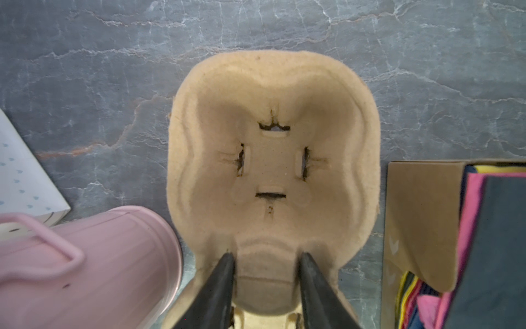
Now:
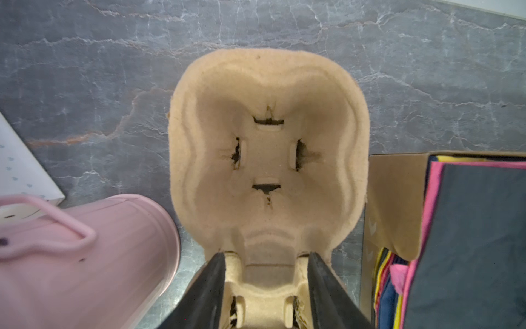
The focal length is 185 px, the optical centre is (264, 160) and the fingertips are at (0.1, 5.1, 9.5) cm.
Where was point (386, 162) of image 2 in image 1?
[409, 171]
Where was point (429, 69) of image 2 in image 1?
[458, 62]
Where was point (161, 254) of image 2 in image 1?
[161, 270]
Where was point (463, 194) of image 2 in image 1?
[512, 214]
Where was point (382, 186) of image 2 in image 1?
[404, 200]
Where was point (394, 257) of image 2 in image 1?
[421, 284]
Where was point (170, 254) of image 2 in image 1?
[171, 270]
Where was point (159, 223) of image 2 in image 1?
[159, 237]
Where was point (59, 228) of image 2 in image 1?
[46, 249]
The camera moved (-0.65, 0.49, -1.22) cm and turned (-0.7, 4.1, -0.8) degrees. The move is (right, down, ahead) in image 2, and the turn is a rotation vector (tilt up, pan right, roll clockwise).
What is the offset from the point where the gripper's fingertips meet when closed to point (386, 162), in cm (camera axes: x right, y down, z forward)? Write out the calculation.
Match in image 1: (409, 171)
Lens distortion: small
Corrected for the turn = (409, 171) rotated by (0.7, -4.1, 0.8) degrees = (389, 170)
Disparity in y = 170 − 162 = 8 px, too small to triangulate
Depth ≈ 13.9 cm
Right of the camera = (x − centre x) × depth / focal length = (386 − 264) × 13.9 / 185 = 9.2 cm
Down from the camera = (y − centre y) × depth / focal length = (162 − 160) × 13.9 / 185 = 0.2 cm
Offset = (right, down, depth) − fingertips = (9.2, 0.2, 13.9) − (0.1, 5.1, 9.5) = (9.1, -4.9, 4.4) cm
Between the fingers? no
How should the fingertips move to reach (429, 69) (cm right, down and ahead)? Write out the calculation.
Match in image 1: (458, 62)
Lens distortion: small
Corrected for the turn = (458, 62) rotated by (0.7, -4.1, 0.8) degrees = (434, 68)
Disparity in x = 434 − 429 = 5 px, too small to triangulate
Depth ≈ 16.9 cm
Right of the camera ≈ 15.2 cm
Down from the camera ≈ -7.7 cm
Offset = (right, down, depth) − fingertips = (15.2, -7.7, 16.9) − (0.1, 5.1, 9.5) = (15.1, -12.8, 7.4) cm
Between the fingers? no
